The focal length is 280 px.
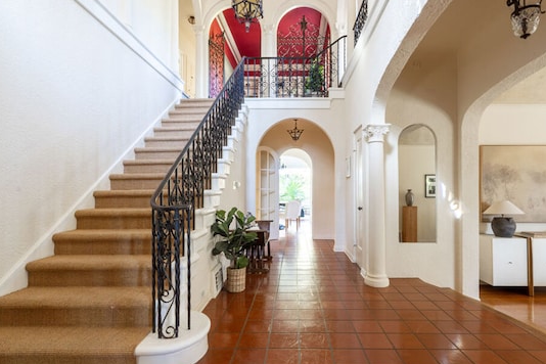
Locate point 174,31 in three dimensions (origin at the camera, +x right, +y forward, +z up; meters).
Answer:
(-1.88, 5.66, 2.91)

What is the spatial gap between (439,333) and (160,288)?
2.37m

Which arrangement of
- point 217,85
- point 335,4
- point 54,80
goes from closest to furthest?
1. point 54,80
2. point 335,4
3. point 217,85

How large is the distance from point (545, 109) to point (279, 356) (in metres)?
5.95

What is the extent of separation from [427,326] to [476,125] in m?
3.17

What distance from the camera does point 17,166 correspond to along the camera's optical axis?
2.45 metres

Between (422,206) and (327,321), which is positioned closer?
(327,321)

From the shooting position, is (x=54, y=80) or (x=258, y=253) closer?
(x=54, y=80)

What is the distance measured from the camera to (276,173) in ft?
25.5

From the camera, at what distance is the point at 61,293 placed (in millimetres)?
2295

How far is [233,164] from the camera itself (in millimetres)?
4688

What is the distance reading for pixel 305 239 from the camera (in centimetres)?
747

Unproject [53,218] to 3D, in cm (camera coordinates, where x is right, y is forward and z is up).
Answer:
(-206, 281, -34)

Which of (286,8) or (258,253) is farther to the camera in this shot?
(286,8)

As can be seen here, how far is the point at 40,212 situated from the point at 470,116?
17.7ft

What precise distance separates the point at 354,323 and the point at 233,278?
1.53 m

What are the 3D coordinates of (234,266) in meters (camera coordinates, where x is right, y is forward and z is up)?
(-0.47, 3.60, -1.06)

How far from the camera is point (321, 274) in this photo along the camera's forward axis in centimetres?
429

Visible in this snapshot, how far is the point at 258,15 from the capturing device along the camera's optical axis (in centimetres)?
404

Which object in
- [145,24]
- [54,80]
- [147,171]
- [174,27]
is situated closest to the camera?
[54,80]

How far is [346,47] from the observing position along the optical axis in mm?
6024

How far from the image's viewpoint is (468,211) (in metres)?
4.19

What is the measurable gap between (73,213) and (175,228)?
166 cm
